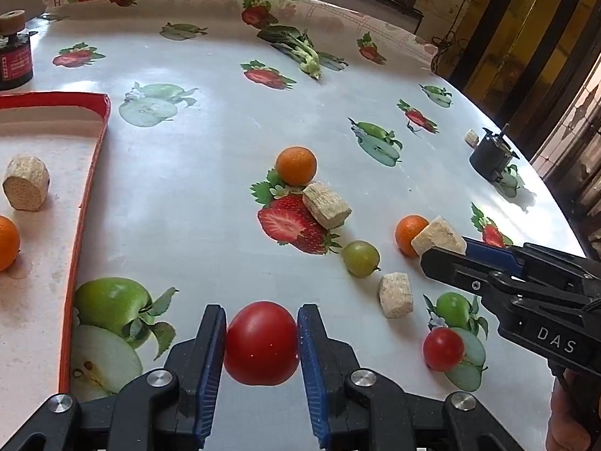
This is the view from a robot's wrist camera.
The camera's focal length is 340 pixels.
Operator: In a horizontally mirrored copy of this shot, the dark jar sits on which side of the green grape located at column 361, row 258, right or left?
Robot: Right
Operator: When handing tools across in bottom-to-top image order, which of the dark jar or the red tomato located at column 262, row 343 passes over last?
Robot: The dark jar
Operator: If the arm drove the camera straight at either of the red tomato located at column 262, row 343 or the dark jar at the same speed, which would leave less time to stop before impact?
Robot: The red tomato
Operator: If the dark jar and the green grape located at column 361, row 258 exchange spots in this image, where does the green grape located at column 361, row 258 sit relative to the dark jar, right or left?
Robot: Left
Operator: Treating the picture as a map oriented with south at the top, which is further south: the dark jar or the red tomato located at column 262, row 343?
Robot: The dark jar
